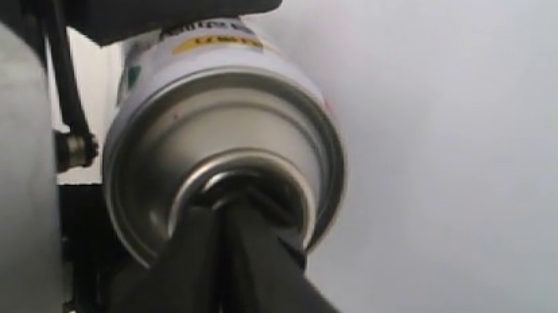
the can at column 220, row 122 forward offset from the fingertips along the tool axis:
0.031m.
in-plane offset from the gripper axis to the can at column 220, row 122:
Right: 0.001m / up: 0.020m.
